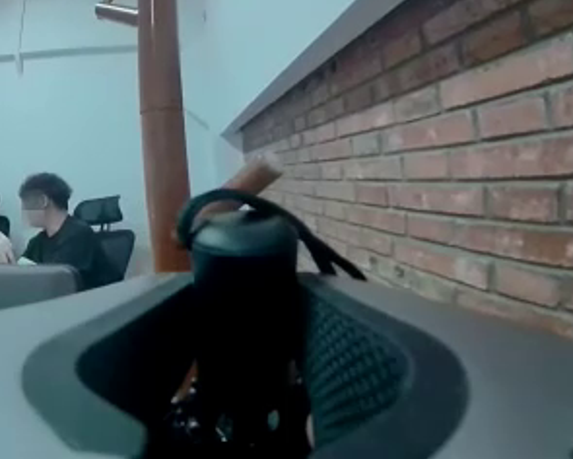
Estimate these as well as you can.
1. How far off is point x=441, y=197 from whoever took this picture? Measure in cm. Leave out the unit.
50.7
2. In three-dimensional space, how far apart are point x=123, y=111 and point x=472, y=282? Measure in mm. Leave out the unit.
2031
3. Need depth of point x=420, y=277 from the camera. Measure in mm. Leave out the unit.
604
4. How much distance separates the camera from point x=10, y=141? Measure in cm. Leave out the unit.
142.6
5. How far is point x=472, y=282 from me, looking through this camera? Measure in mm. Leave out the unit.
484
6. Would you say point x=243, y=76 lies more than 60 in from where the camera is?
no
